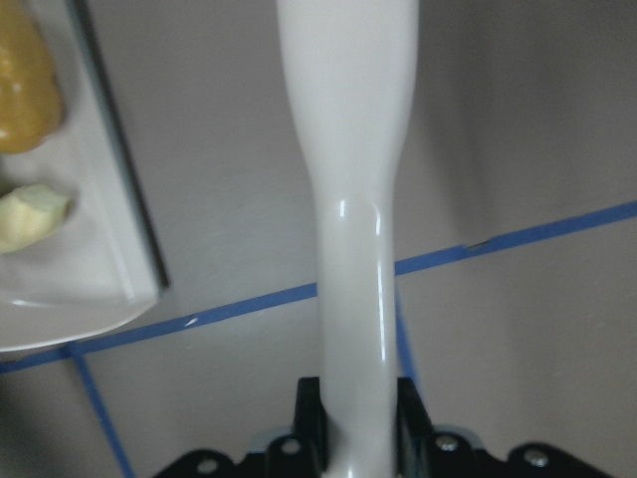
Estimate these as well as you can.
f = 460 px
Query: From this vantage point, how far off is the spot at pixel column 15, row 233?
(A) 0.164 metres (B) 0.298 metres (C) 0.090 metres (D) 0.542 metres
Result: (B)
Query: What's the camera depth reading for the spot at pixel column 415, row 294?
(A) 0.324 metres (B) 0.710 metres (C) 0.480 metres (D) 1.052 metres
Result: (A)
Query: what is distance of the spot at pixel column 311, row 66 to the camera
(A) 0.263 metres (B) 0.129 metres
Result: (B)
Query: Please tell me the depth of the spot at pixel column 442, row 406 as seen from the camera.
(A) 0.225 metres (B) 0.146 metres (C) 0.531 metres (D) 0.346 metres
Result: (D)
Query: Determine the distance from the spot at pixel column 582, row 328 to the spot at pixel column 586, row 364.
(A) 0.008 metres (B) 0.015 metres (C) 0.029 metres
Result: (C)
